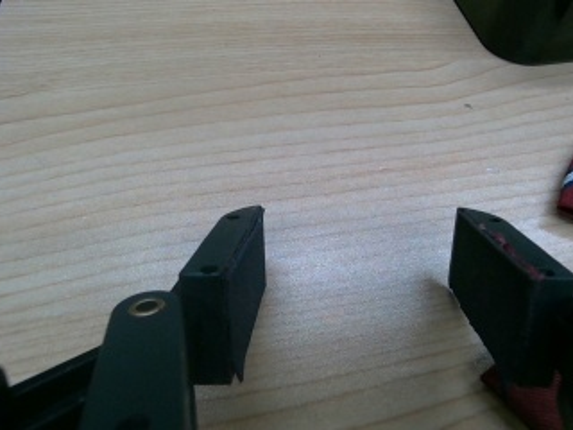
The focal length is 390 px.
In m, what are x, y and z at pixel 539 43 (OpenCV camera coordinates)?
(0.100, -0.068, 0.144)

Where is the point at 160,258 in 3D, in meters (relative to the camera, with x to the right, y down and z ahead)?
(-0.036, 0.013, 0.115)

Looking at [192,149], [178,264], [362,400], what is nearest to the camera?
[362,400]

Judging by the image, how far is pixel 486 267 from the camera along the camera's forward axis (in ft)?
0.249

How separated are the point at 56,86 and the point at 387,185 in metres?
0.128

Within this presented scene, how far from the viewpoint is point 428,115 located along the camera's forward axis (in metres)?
0.140

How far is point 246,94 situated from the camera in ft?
0.486

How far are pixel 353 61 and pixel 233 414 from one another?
0.133m

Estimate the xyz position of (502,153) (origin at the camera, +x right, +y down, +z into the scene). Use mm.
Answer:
(76, -22, 130)

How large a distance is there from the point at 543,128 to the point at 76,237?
0.530ft

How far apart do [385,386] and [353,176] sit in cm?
6.4

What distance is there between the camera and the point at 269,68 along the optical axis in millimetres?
155

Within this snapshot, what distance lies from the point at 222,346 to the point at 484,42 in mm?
162

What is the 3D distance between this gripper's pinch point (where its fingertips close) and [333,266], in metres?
0.010

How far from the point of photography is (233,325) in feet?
0.233

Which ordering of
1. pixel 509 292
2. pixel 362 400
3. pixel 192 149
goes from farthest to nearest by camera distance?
pixel 192 149 → pixel 362 400 → pixel 509 292

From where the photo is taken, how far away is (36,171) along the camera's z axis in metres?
0.132

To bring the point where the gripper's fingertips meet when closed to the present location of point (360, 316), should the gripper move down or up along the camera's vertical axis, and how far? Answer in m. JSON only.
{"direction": "down", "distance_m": 0.020}

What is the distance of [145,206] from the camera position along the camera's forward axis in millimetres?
124

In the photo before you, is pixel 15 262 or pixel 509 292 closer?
pixel 509 292

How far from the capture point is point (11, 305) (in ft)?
0.359

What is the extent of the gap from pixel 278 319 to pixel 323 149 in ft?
0.197

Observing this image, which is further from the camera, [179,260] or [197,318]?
[179,260]

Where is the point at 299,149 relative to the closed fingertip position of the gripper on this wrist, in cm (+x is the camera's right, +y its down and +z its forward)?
(-1.5, -3.0, 2.2)

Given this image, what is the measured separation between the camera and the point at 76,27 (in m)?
0.171

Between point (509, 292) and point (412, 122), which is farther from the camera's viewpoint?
point (412, 122)

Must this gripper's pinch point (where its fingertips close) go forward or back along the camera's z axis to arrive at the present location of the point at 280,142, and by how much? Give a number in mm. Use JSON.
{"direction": "forward", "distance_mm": 23}
